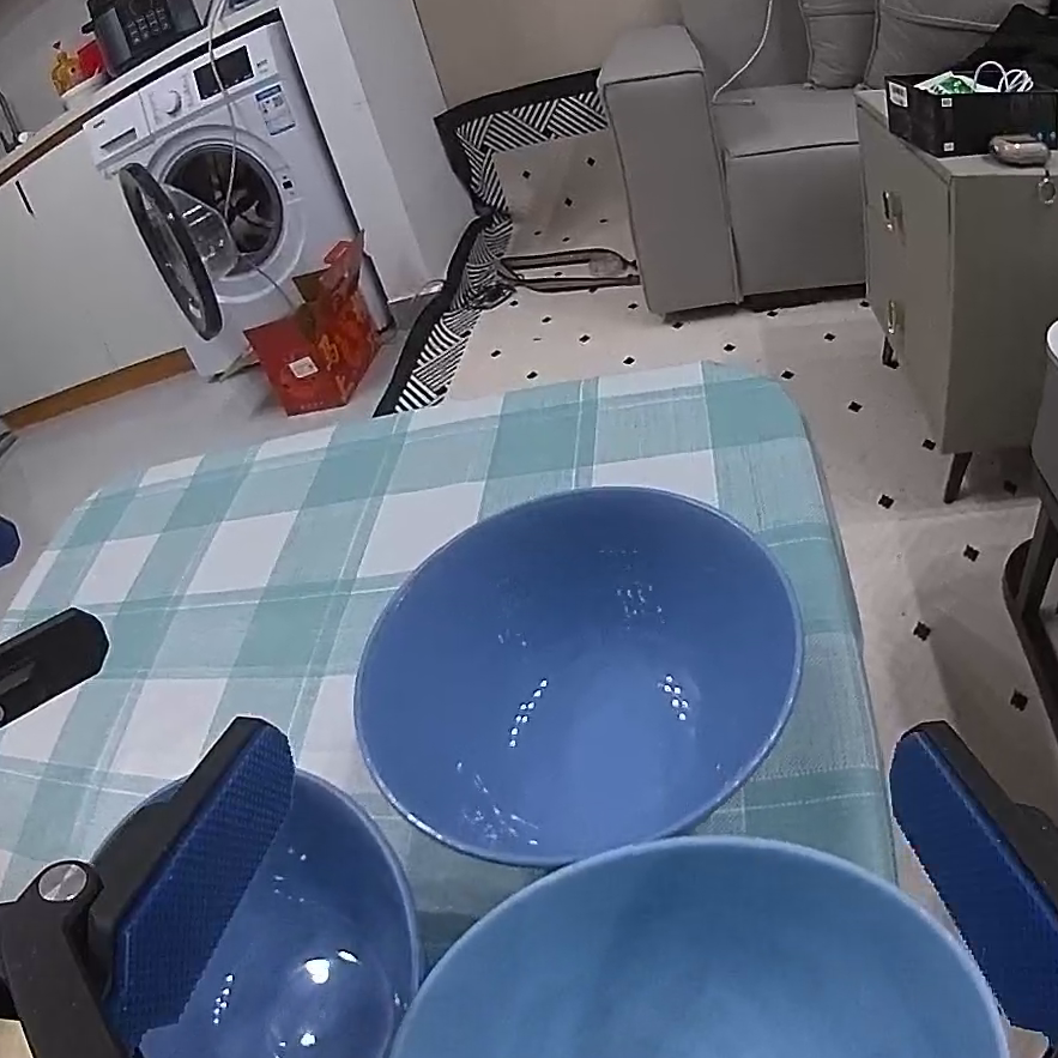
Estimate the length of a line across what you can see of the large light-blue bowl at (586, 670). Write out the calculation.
Real size ≈ 16.7 cm
Opposite edges: (358, 734), (797, 613)
Size in the image = sqrt((797 - 358)^2 + (734 - 613)^2) = 455 px
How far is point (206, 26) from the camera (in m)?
1.24
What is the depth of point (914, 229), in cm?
79.4
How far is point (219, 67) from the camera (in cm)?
124.2
